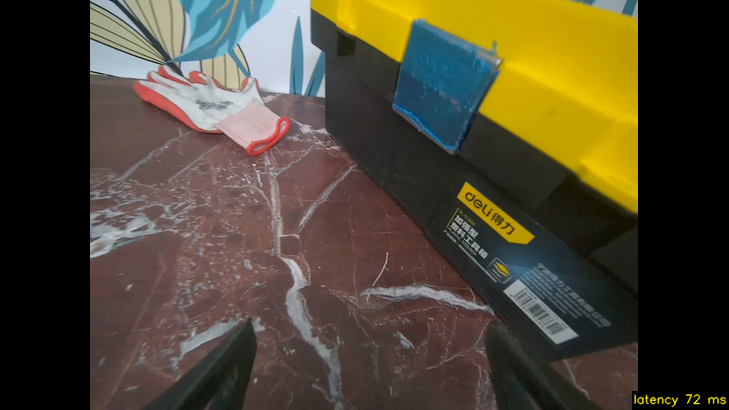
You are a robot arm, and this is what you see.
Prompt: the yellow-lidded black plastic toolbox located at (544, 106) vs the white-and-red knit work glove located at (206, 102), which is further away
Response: It's the white-and-red knit work glove.

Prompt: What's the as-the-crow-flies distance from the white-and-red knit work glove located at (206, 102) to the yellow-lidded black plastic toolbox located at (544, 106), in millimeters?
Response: Estimated: 364 mm.

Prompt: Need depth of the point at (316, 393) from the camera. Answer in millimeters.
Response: It's about 147 mm away.

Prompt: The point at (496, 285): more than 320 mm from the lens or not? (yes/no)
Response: no

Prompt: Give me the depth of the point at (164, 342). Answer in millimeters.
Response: 151 mm or so.

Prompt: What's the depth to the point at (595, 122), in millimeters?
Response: Around 94 mm.

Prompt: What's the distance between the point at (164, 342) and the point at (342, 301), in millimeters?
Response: About 115 mm apart.

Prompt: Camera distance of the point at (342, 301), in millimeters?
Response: The point at (342, 301) sits about 185 mm away.

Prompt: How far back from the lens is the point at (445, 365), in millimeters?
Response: Its depth is about 167 mm.

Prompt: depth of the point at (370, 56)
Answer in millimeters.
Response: I'd estimate 185 mm.

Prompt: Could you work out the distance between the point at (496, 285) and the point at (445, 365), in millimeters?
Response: Best guess: 67 mm.

